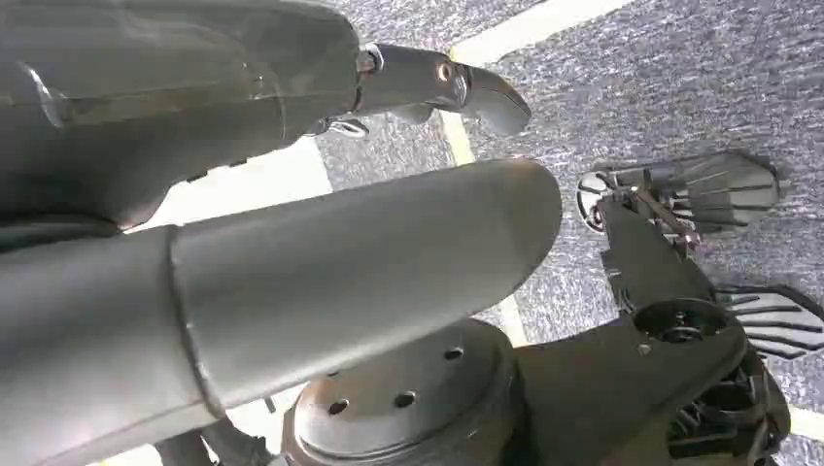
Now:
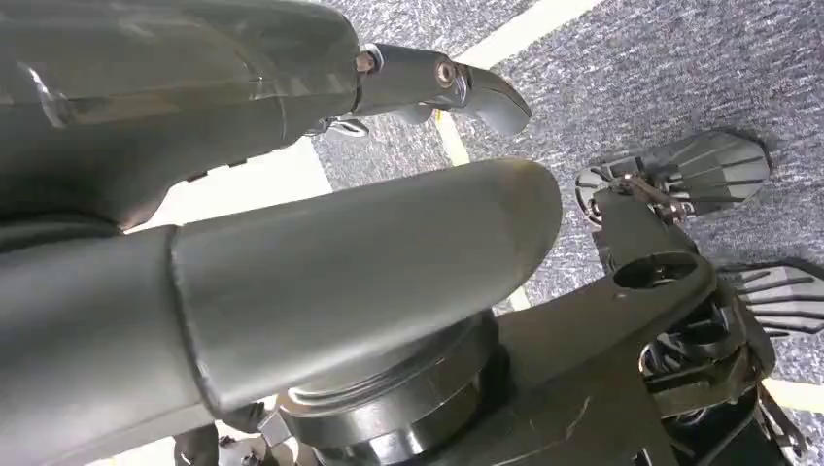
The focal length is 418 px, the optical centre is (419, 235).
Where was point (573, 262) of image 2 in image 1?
[563, 262]
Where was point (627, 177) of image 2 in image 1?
[633, 189]
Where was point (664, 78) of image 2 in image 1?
[685, 91]
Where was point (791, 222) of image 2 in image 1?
[788, 252]
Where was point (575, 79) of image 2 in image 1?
[592, 79]
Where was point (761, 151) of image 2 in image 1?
[771, 179]
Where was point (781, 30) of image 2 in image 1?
[815, 59]
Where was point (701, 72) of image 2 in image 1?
[724, 90]
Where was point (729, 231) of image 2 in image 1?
[725, 252]
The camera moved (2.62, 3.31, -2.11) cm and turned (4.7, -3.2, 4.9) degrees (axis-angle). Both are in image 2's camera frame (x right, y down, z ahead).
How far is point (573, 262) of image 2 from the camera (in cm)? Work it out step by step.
In image 1: (563, 262)
Lens distortion: small
With the camera's turn undone = (563, 262) rotated by (-4.7, 3.2, -4.9) degrees = (594, 284)
Disparity in y = 284 − 262 = 22 px
Pixels from centre = 284 − 235 = 49 px
Depth = (focal length × move down − pixels from centre × move ahead) ÷ disparity = (418 × 3.31 − 49 × (-2.11)) ÷ 22 = (1383.58 − (-103.39)) ÷ 22 = 1486.97 ÷ 22 = 67.6 cm
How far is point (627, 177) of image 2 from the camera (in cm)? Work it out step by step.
In image 1: (633, 189)
Lens distortion: small
With the camera's turn undone = (633, 189) rotated by (-4.7, 3.2, -4.9) degrees = (658, 203)
Disparity in x = 658 − 627 = 31 px
Pixels from centre = 658 − 419 = 239 px
Depth = (focal length × move right − pixels from centre × move ahead) ÷ disparity = (418 × 2.62 − 239 × (-2.11)) ÷ 31 = (1095.16 − (-504.29)) ÷ 31 = 1599.45 ÷ 31 = 51.6 cm
